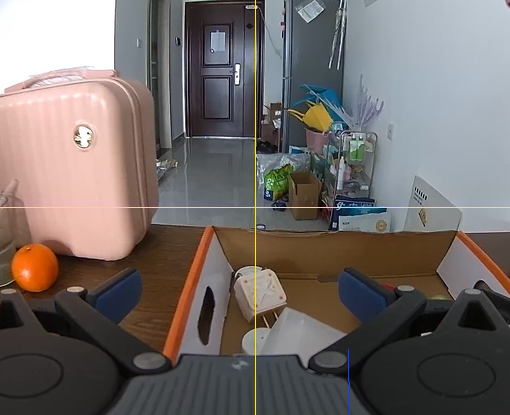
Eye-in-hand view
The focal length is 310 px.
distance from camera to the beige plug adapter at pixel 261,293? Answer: 29.9 centimeters
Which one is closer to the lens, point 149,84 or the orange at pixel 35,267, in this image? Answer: The orange at pixel 35,267
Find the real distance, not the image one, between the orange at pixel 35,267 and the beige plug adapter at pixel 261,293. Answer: 26.7 centimeters
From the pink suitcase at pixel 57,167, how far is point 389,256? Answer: 42.8 centimeters
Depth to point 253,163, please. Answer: 350.3 centimeters
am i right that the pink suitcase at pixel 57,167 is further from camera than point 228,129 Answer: No
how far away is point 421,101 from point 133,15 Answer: 263.4 centimeters
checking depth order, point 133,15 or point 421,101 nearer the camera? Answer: Point 421,101
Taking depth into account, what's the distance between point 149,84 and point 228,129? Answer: 166.4 centimeters
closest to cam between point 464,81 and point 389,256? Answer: Point 389,256
